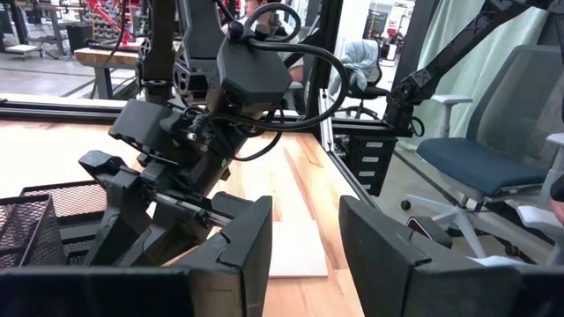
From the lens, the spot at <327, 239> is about 14.4 inches away.
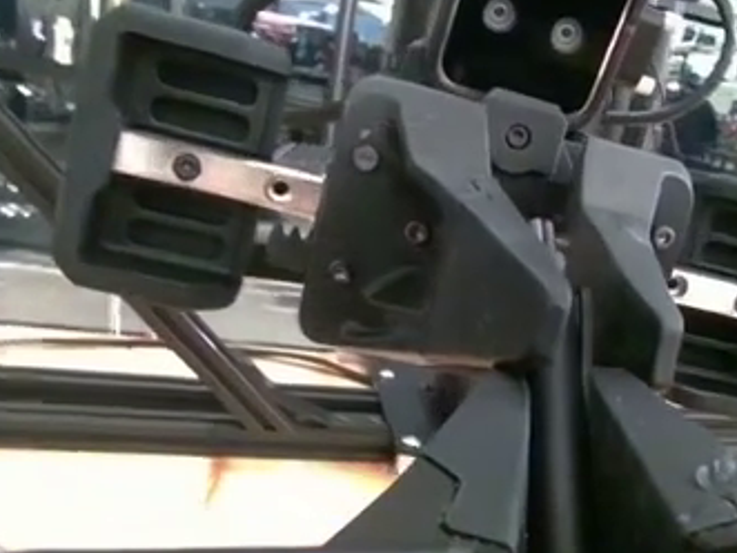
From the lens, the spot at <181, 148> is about 7.1 inches away.
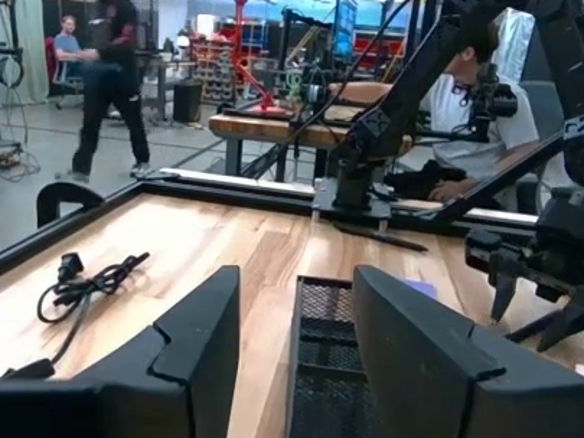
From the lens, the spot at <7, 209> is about 114.5 inches away.
